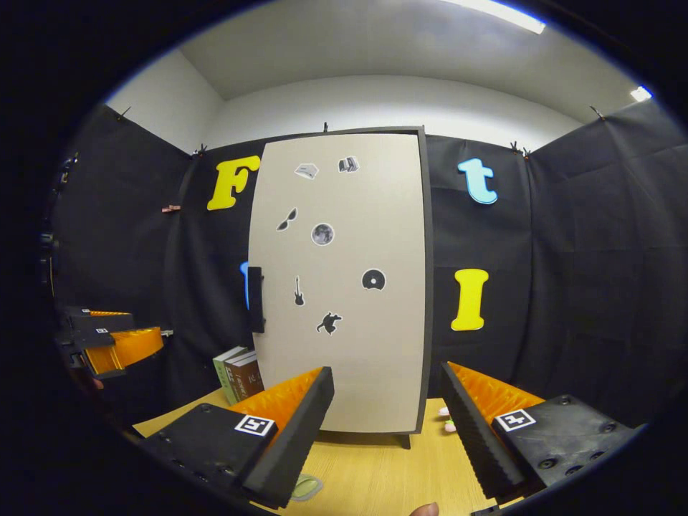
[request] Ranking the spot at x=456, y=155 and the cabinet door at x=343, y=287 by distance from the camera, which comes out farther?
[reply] spot at x=456, y=155
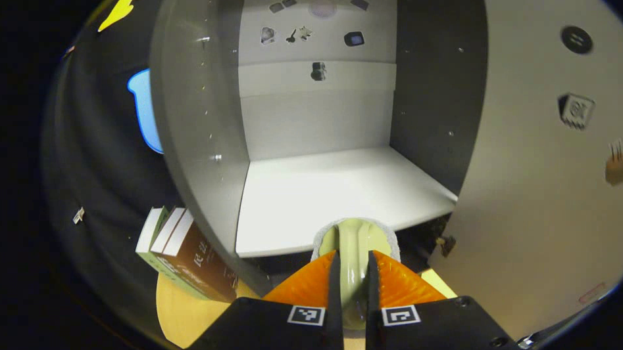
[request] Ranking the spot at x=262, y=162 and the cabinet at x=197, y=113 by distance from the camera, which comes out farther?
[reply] spot at x=262, y=162
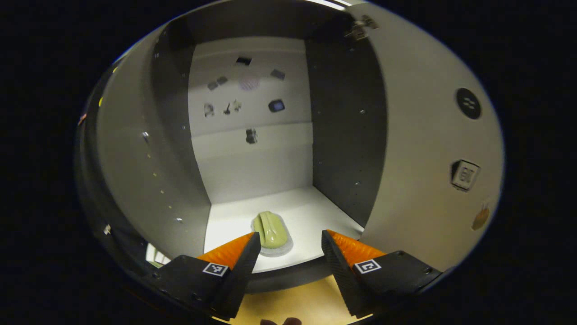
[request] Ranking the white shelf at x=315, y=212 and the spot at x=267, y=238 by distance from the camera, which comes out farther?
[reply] white shelf at x=315, y=212
